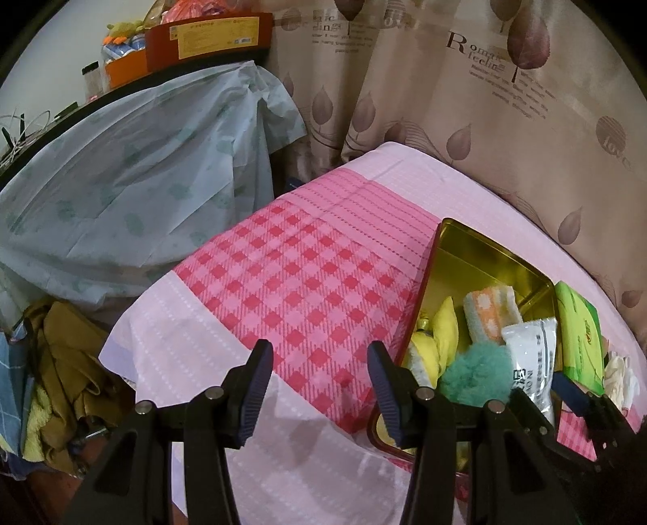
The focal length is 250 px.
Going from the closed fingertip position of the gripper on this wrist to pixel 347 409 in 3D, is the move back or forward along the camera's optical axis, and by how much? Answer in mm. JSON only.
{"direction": "forward", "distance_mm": 39}

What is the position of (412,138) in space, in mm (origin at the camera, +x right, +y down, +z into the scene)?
(210, -314, 465)

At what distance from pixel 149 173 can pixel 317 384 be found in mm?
612

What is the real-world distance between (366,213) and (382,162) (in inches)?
6.54

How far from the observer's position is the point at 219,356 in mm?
185

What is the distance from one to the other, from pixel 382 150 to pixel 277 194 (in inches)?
19.81

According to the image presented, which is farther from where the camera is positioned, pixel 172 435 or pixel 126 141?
pixel 126 141

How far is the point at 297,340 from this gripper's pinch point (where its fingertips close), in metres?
0.074

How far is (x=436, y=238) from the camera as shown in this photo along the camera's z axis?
0.720 feet

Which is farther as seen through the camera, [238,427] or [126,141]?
[126,141]

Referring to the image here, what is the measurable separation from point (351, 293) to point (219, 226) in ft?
1.766

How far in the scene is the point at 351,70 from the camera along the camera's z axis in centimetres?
37.2

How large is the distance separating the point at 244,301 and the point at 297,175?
0.670 meters

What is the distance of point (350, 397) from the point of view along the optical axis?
0.175 m

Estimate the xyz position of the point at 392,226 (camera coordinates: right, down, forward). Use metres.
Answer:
(0.092, -0.064, 0.297)

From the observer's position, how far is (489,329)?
0.614 ft

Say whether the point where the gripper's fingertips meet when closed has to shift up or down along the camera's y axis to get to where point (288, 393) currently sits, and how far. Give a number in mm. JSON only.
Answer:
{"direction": "down", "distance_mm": 53}

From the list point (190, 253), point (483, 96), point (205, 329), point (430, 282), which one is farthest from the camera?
point (190, 253)

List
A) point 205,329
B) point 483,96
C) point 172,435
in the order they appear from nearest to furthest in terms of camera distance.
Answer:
point 172,435, point 205,329, point 483,96

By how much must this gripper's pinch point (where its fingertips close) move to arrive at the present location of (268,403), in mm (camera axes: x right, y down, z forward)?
(-38, 59, 36)

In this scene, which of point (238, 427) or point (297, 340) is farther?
point (297, 340)

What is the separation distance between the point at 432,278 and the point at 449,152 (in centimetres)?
34.6

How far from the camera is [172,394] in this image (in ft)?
0.523

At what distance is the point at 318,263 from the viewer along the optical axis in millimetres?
251

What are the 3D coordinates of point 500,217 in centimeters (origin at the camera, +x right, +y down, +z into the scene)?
(32.7, -10.9, 35.0)

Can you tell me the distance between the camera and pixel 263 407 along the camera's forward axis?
16.4 cm

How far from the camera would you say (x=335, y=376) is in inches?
7.27
